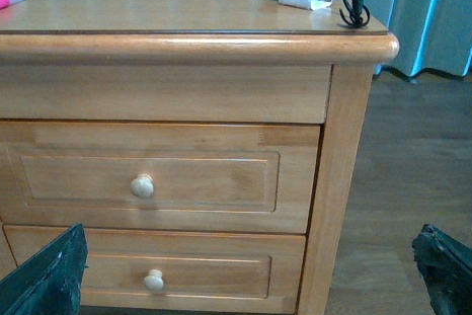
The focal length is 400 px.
<question>To push the round knob seen at (153, 281) toward the gripper, which side of it should your hand go on, left or right, as seen from the camera?</question>
<answer>Left</answer>
<question>Would pushing the round knob seen at (153, 281) toward the gripper mean moving it leftward in the camera's view?</question>
<answer>No</answer>
